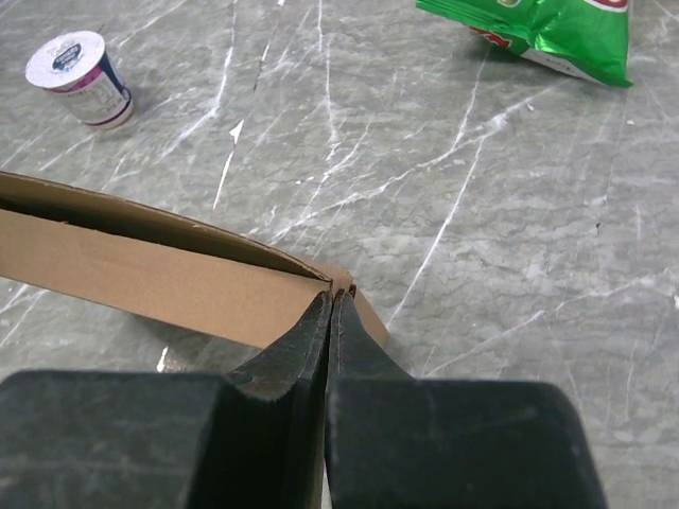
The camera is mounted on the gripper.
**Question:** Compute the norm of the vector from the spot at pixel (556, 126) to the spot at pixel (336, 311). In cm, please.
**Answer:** 30.2 cm

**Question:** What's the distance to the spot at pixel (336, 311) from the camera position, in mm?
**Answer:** 125 mm

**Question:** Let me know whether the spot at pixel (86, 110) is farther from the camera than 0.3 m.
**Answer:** Yep

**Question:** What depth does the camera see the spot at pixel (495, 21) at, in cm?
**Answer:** 32.9 cm

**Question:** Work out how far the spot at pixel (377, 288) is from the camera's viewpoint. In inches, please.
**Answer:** 11.6 in

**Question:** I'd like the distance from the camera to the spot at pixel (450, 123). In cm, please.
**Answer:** 35.6 cm

